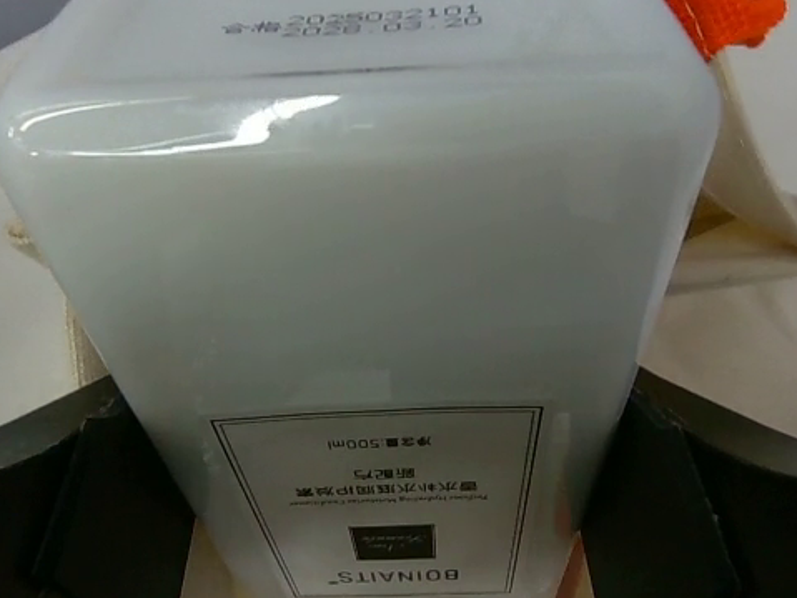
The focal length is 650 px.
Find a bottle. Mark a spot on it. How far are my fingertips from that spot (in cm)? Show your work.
Where the fingertips would meet: at (383, 338), depth: about 14.9 cm
Bottle: at (353, 197), depth: about 6.4 cm
Ahead = object depth - fingertip depth = 6.4 - 14.9 = -8.5 cm
Right of the fingertips: about -0.2 cm
Down from the fingertips: about -2.5 cm
Distance = sqrt(ahead^2 + right^2 + down^2) = sqrt((-8.5)^2 + (-0.2)^2 + (-2.5)^2) = 8.9 cm
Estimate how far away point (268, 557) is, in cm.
11.7
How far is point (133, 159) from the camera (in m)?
0.062
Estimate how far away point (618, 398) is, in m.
0.088
